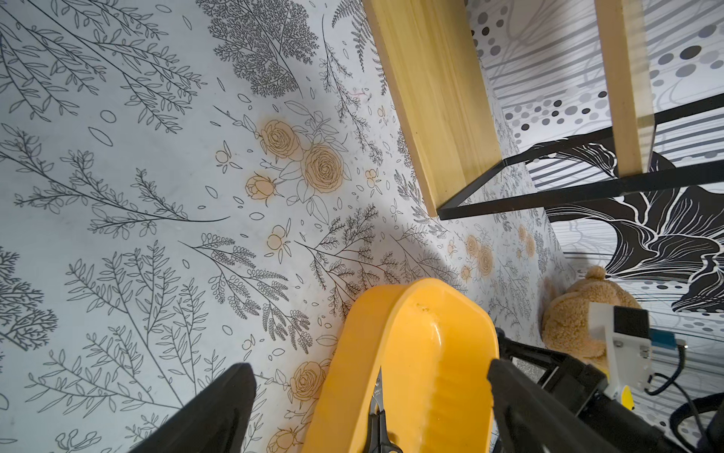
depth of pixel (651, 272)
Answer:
Depth: 54.9 centimeters.
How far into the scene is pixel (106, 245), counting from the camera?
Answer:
I'd estimate 13.4 centimeters.
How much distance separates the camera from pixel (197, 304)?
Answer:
15.7 centimeters.
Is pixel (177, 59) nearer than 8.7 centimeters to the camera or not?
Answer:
Nope
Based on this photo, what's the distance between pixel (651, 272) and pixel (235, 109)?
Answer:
I'd say 81.6 centimeters.
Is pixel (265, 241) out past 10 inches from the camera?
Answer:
Nope
